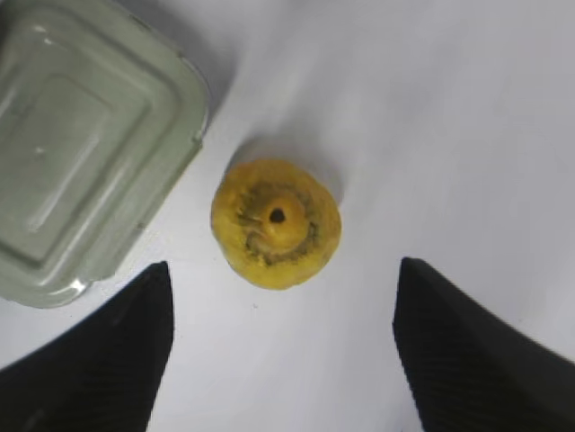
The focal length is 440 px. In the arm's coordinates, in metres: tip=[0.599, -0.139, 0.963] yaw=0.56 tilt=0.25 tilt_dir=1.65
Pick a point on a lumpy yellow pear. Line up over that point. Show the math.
Lumpy yellow pear: pixel (276, 224)
Spot straight below the gripper: (263, 225)
Gap right in the image ≈ 0.006 m
Gap up in the image ≈ 0.000 m
Image right, in the arm's axes = (cos(yaw), sin(yaw)) = (cos(0.56), sin(0.56)) = (0.847, 0.531)
Image up, in the arm's axes = (-sin(yaw), cos(yaw)) = (-0.531, 0.847)
Move = gap right * image right + gap up * image up = 0.006 * (0.847, 0.531) + 0.000 * (-0.531, 0.847) = (0.005, 0.003) m
Target = tip + move = (0.599, -0.139) + (0.005, 0.003) = (0.604, -0.136) m
Distance to move = sqrt(0.005^2 + 0.003^2) = 0.006 m
Already lined up (within 0.02 m)? 0.006 < 0.02, so yes
